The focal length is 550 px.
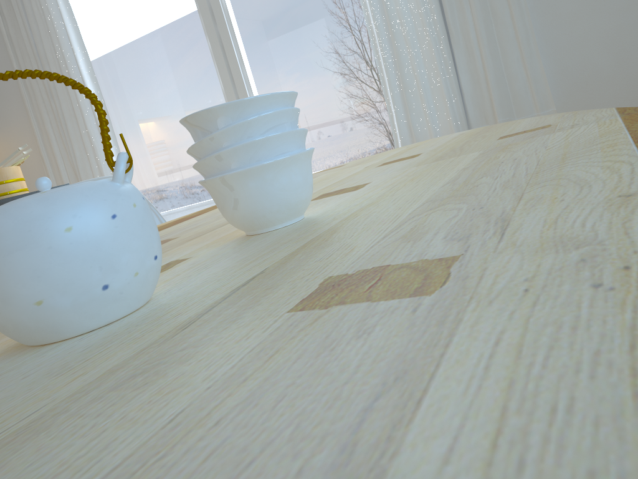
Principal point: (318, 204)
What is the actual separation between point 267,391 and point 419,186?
495mm

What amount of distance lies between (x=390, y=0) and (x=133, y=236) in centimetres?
251

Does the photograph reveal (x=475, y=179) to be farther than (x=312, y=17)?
No

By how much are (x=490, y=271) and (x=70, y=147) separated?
400 cm

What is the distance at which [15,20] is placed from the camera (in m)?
3.84

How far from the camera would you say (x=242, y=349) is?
277mm

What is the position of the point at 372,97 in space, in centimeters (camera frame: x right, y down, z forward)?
(29, -58, 302)

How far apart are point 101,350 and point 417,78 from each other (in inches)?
98.6

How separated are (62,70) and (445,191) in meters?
3.74

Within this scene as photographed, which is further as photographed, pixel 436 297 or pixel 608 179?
pixel 608 179

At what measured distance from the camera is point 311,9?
3050 millimetres

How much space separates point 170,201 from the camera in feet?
12.5

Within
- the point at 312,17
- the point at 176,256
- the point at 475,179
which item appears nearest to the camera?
the point at 475,179

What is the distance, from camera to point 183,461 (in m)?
0.18

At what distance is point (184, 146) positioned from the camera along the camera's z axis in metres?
3.65

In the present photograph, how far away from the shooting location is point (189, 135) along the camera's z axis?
361 cm

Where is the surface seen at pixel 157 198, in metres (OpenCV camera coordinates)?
(-1.13, -0.05, 3.86)

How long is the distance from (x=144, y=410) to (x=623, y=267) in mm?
216

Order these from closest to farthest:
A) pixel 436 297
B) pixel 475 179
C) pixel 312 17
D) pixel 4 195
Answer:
pixel 436 297 < pixel 475 179 < pixel 4 195 < pixel 312 17

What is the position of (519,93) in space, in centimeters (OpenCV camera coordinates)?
(92, -51, 252)

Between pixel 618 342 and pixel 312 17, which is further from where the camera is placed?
pixel 312 17

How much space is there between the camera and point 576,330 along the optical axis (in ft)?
0.64

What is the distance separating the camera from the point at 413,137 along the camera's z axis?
9.17ft
